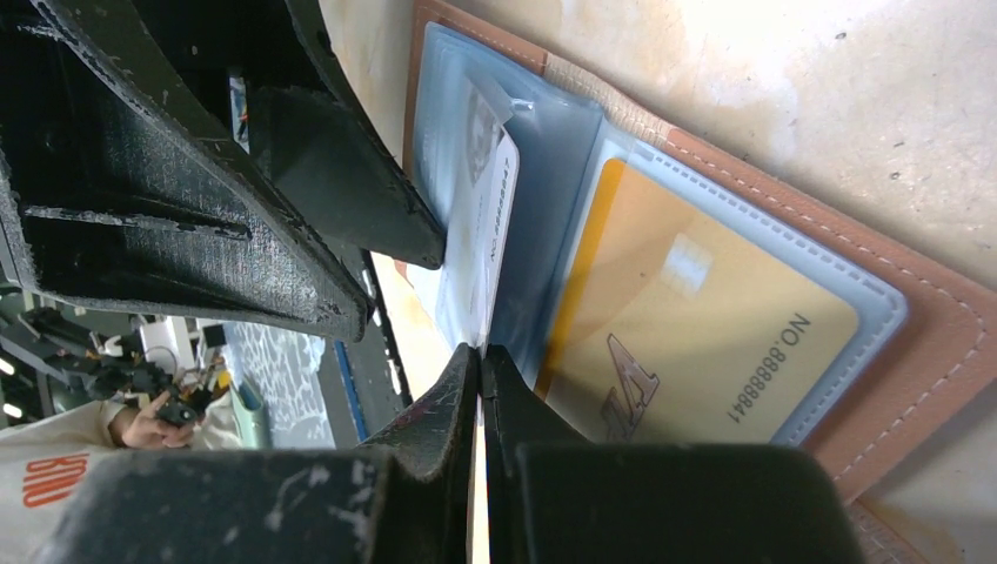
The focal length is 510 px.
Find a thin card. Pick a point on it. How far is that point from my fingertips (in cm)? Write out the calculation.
Where the fingertips would meet: pixel (485, 355), depth ≈ 14.9 cm
Thin card: pixel (701, 335), depth ≈ 9.5 cm
Forward = object depth − fingertip depth = 9.5 − 14.9 = -5.4 cm
Right of the fingertips ≈ 4.2 cm
Down from the fingertips ≈ -1.1 cm
Total distance = √(forward² + right² + down²) = √((-5.4)² + 4.2² + (-1.1)²) = 6.9 cm
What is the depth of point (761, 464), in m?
0.033
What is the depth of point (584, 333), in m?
0.122
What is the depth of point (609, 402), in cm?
11.9
